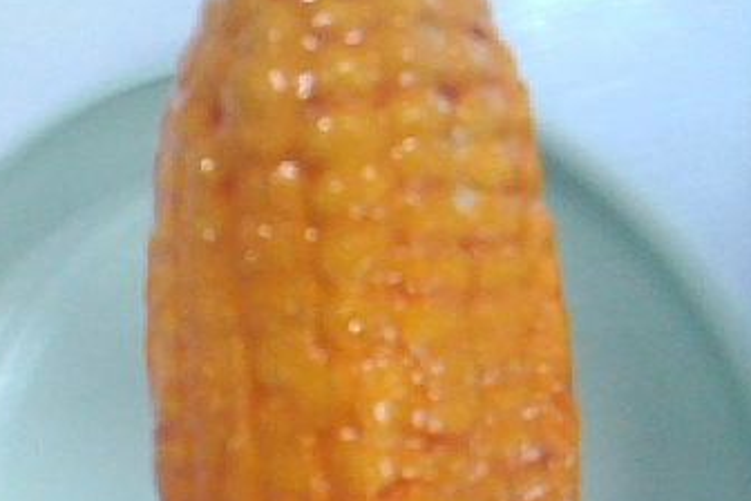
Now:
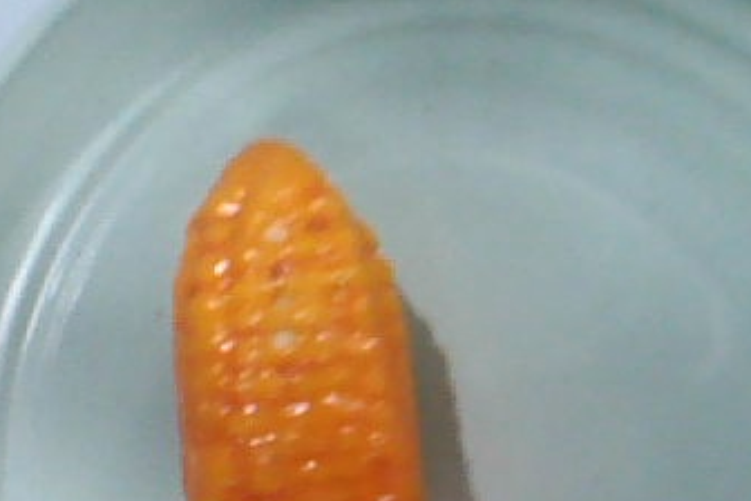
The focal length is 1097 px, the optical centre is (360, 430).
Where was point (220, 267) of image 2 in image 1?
moved
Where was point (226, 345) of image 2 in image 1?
moved
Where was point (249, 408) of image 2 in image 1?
moved
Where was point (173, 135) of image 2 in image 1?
[118, 250]
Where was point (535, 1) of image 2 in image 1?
hidden
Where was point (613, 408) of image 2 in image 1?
hidden
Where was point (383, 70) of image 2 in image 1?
hidden
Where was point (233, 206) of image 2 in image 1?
moved
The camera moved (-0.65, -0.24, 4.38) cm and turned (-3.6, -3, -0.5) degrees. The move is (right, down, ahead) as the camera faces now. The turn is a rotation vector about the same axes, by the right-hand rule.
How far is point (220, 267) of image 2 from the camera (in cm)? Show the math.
Match in image 1: it moved, so can't triangulate
Estimated depth ≈ 16.0 cm
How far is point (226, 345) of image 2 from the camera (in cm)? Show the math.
Match in image 1: it moved, so can't triangulate
Estimated depth ≈ 15.9 cm
